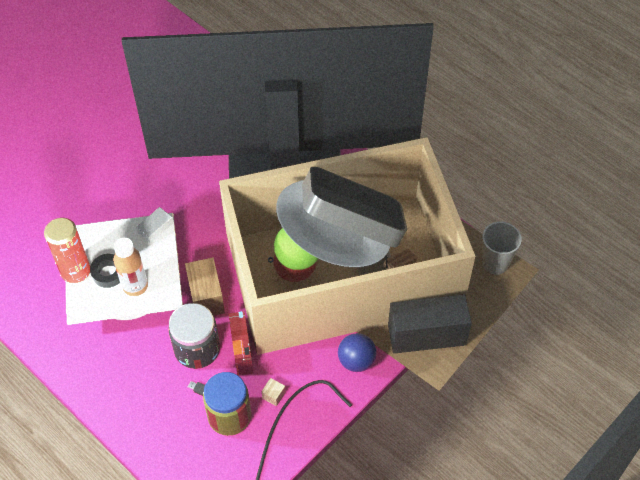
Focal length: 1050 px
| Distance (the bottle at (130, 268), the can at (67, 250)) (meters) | 0.11 |
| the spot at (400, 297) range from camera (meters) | 1.79 |
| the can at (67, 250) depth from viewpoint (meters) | 1.73 |
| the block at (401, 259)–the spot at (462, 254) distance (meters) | 0.15 |
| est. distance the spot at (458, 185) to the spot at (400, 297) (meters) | 1.04 |
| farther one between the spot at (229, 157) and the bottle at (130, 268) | spot at (229, 157) |
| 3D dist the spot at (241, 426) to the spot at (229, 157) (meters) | 0.57 |
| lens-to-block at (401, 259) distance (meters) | 1.86 |
